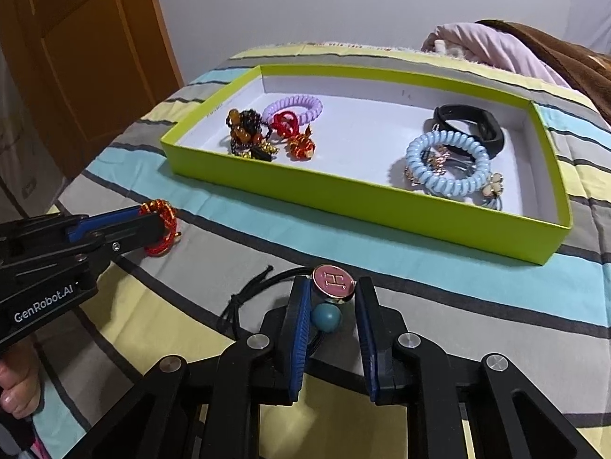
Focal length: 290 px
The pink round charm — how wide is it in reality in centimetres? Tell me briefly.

Best guess: 2.0 centimetres.

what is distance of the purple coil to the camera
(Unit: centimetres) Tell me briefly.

Estimated at 25.0 centimetres.

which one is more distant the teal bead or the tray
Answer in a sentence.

The tray is further.

